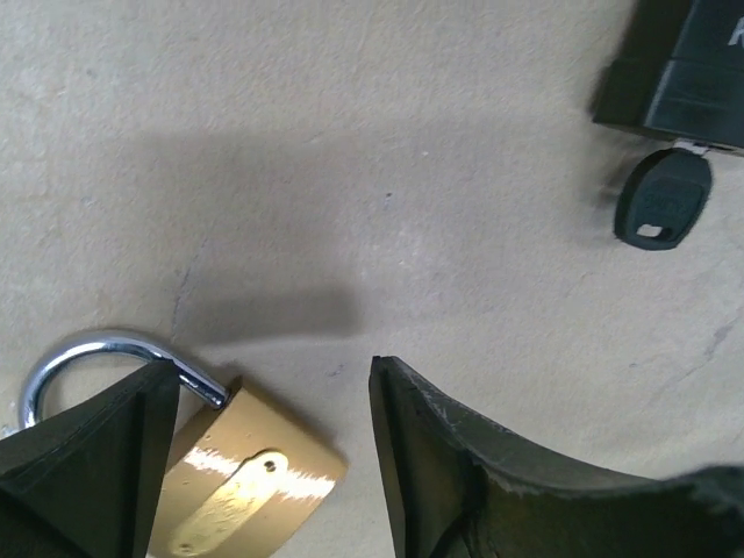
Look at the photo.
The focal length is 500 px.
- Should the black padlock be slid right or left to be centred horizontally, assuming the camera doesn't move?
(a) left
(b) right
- a
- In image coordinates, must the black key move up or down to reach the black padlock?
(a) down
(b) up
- b
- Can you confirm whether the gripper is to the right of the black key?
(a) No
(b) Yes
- a
